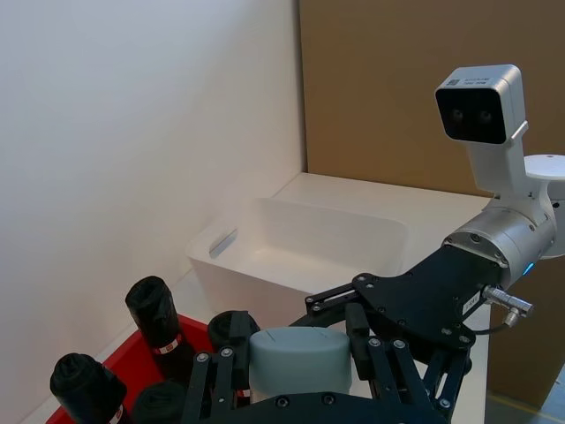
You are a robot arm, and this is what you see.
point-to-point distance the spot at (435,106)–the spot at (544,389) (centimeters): 85.7
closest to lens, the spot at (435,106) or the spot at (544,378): spot at (435,106)
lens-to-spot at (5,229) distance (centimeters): 37.9
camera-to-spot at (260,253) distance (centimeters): 67.2
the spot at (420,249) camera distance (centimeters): 66.6
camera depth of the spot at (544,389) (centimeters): 97.1
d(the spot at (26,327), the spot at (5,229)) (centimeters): 12.5
